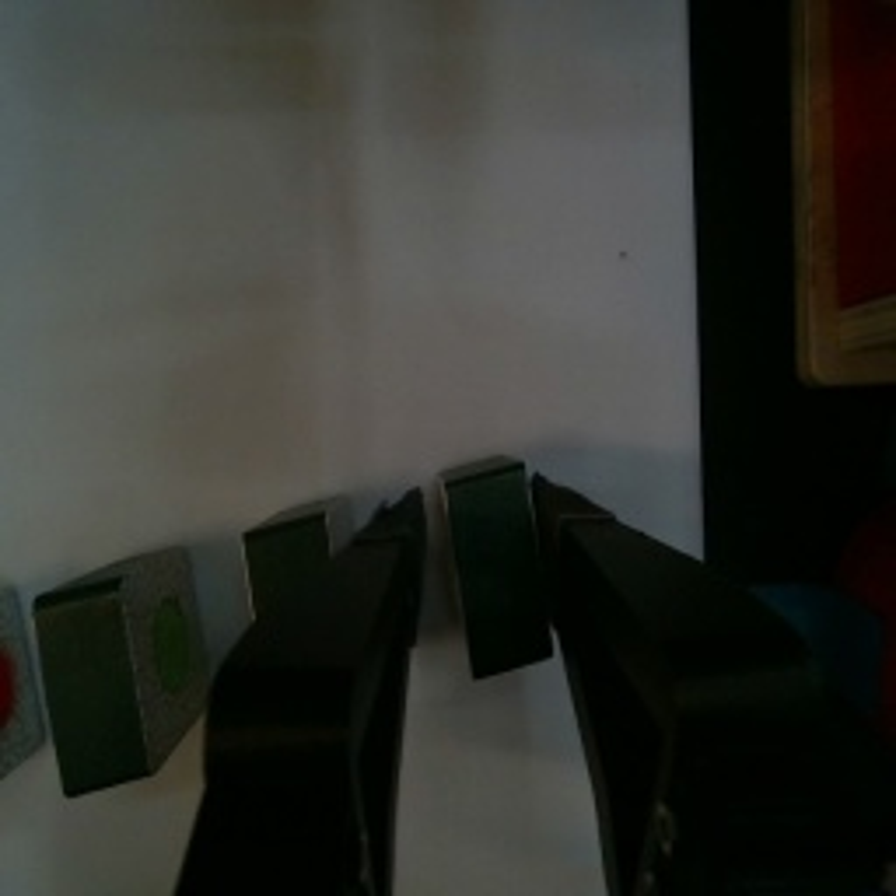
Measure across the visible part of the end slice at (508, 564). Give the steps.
Actual span ≈ 1.9 cm
Edges: (455, 573), (538, 560)
Span in the image = √((538 - 455)² + (573 - 560)²) = 84 px
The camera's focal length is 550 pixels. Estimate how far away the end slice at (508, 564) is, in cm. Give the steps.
Distance = focal length × actual span / span in the image = 550 × 1.9 / 84 = 12.4 cm
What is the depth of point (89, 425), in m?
0.162
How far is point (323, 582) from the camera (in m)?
0.097
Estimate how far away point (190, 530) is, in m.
0.163
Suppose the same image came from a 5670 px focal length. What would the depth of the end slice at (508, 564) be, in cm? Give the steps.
Distance = focal length × actual span / span in the image = 5670 × 1.9 / 84 = 128.2 cm
